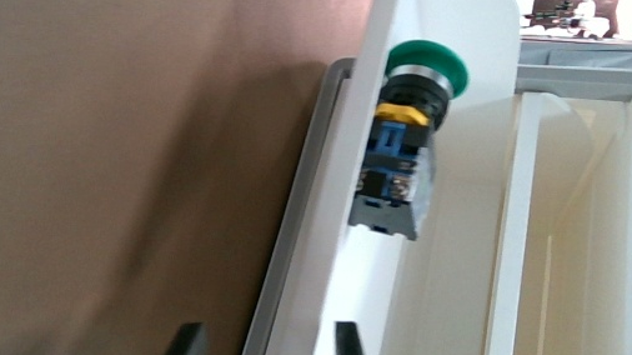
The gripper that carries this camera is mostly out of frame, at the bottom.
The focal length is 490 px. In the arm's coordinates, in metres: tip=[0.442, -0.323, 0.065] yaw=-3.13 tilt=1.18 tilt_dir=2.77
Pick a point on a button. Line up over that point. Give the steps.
Button: at (410, 154)
Spot straight below the gripper: (106, 293)
Gap right in the image ≈ 0.064 m
Gap up in the image ≈ 0.050 m
Image right, in the arm's axes = (cos(yaw), sin(yaw)) = (cos(-3.13), sin(-3.13)) = (-1.000, -0.012)
Image up, in the arm's axes = (-sin(yaw), cos(yaw)) = (0.012, -1.000)
Move = gap right · image right + gap up · image up = 0.064 · (-1.000, -0.012) + 0.050 · (0.012, -1.000) = (-0.063, -0.051) m
New position = tip + move = (0.442, -0.323) + (-0.063, -0.051) = (0.379, -0.374) m
Length of the move = √((-0.063)² + (-0.051)²) = 0.081 m
Lined up to begin with (within 0.02 m)? 0.081 ≥ 0.02, so no
